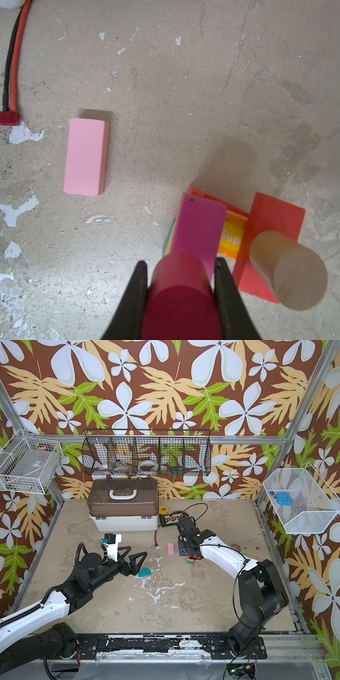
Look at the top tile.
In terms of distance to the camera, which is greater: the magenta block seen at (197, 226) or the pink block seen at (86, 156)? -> The pink block.
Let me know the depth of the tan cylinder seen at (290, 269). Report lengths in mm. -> 98 mm.
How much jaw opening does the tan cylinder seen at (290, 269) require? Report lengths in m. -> 0.03 m.
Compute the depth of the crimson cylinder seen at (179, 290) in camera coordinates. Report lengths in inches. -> 3 in.
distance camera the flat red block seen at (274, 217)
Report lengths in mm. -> 131 mm.
